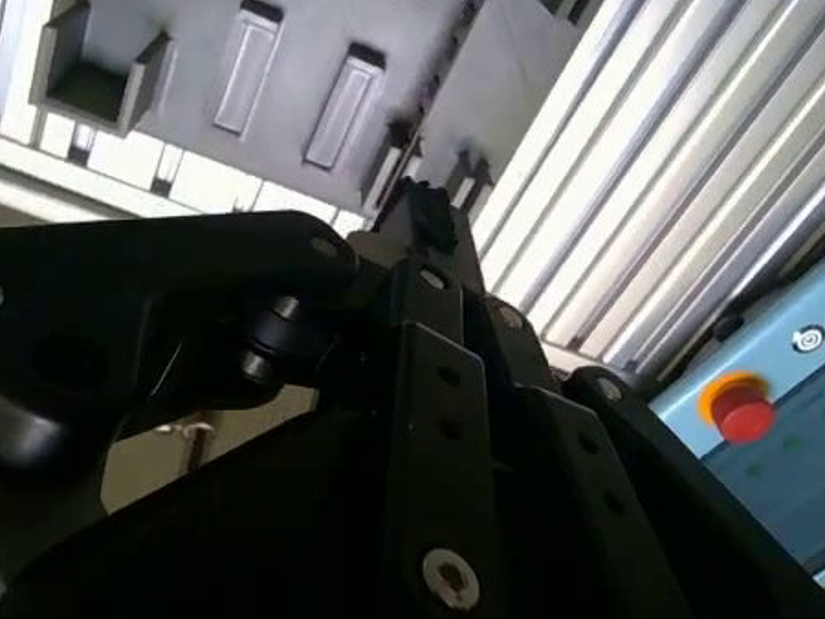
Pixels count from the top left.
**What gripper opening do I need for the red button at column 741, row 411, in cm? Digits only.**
2.7

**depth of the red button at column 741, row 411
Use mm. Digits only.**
362

